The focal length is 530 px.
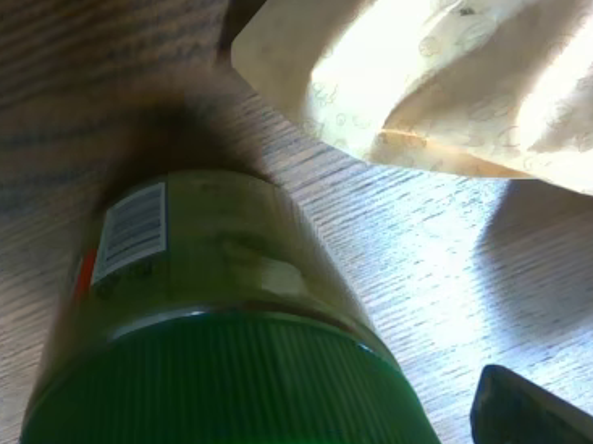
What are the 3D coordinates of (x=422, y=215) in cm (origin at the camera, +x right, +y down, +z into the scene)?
(3.3, -0.2, 14.9)

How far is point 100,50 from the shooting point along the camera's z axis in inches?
4.31

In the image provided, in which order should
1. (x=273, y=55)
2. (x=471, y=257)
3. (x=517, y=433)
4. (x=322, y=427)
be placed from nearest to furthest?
(x=322, y=427)
(x=517, y=433)
(x=273, y=55)
(x=471, y=257)

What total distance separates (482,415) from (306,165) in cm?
6.8

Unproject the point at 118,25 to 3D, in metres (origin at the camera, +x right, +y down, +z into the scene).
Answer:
(-0.039, -0.043, 0.108)

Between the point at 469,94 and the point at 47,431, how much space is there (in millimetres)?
93

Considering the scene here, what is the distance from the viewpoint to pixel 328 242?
146mm

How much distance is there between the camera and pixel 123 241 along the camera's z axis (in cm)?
9.5

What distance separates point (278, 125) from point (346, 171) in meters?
0.022

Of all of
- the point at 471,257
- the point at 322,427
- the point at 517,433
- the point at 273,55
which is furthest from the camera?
the point at 471,257

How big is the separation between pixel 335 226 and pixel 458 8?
2.46 inches

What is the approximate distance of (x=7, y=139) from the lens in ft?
0.369

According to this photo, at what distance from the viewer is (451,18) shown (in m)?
0.102

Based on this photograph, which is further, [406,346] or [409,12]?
[406,346]

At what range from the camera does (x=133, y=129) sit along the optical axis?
119mm

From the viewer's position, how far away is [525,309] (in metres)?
0.173

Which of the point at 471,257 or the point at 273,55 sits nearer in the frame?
the point at 273,55

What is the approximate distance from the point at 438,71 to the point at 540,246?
0.077 metres

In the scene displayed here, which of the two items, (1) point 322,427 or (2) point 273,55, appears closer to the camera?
(1) point 322,427

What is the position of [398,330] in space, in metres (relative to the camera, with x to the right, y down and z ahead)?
(0.029, 0.032, 0.166)

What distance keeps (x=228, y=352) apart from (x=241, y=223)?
0.035 metres

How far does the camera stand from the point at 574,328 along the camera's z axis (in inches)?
7.14

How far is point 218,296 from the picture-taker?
0.076 meters
